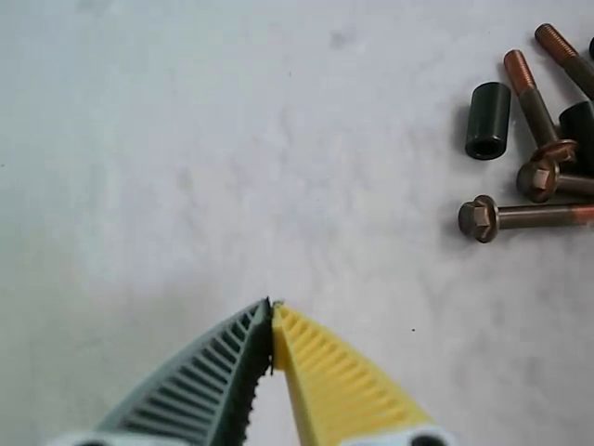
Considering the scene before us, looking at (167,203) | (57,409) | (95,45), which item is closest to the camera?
(57,409)

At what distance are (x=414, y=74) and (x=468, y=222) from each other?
94 millimetres

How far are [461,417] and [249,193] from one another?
0.127 metres

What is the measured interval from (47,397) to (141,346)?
0.126 ft

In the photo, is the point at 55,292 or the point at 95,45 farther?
the point at 95,45

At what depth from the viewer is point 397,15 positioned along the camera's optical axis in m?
0.251

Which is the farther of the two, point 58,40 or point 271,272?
point 58,40

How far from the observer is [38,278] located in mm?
180

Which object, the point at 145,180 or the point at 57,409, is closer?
the point at 57,409

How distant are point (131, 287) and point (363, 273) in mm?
99

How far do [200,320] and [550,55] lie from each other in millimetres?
234

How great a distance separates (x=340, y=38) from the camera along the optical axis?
24.4cm

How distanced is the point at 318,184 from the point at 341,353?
10.8 cm

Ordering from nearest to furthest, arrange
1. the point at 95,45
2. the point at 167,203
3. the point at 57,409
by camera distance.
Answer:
the point at 57,409, the point at 167,203, the point at 95,45

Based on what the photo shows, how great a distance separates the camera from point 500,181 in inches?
7.93

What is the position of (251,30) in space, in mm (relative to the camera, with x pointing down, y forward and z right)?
(-114, 247, -28)

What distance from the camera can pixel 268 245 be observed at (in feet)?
0.608

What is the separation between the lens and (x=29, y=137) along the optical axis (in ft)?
0.699

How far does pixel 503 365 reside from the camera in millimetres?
166

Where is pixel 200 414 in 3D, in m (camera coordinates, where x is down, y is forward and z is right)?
(0.038, 0.083, -0.019)

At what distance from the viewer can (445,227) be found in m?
0.190

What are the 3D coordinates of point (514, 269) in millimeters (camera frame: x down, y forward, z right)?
(20, 182, 94)

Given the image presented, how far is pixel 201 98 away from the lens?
0.728 ft
